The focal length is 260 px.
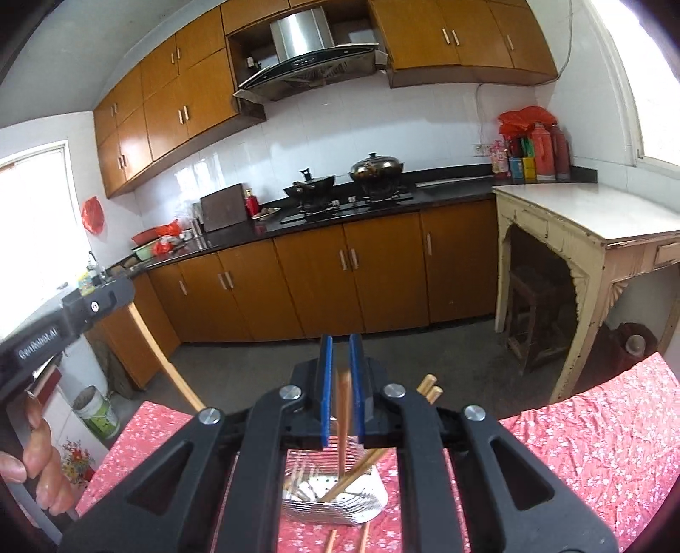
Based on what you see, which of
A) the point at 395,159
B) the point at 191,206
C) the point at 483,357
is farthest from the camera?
the point at 191,206

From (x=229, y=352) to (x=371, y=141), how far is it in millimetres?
1696

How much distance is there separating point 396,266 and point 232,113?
1.25m

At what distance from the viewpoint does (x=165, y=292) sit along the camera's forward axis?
1585mm

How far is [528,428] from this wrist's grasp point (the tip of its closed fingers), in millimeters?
354

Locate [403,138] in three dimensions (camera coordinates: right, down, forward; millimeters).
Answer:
(408, -884, 1458)

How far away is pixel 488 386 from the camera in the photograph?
93.7cm

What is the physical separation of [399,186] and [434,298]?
0.71 m

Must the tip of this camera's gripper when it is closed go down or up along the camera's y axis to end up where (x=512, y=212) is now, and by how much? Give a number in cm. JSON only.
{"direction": "up", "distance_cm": 29.7}

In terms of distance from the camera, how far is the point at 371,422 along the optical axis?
6.6cm

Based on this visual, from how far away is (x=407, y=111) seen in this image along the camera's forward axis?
1376 mm

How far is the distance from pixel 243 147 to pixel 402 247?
132.4cm

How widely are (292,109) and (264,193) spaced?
2.065 feet

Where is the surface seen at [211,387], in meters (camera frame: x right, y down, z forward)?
(-0.767, 0.658, 1.337)

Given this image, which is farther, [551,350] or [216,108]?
[216,108]

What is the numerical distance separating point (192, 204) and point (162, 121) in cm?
73.5

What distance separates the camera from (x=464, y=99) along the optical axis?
4.152 ft

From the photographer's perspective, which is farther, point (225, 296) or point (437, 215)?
point (225, 296)

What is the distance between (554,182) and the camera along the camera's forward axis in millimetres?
1014

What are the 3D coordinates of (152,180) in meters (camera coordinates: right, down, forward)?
(-1.693, -0.880, 1.810)

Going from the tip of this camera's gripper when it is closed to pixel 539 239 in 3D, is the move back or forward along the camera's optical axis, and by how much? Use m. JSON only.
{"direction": "forward", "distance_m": 0.538}

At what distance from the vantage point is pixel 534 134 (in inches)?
39.44

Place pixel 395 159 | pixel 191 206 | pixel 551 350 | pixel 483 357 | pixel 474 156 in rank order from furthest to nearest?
pixel 191 206 → pixel 474 156 → pixel 395 159 → pixel 483 357 → pixel 551 350

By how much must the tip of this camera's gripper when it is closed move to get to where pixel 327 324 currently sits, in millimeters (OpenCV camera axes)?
(-64, 230, 1350)

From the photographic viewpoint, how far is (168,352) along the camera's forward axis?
163.6cm

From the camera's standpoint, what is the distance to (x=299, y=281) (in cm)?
137.2

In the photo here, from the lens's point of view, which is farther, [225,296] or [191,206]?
[191,206]
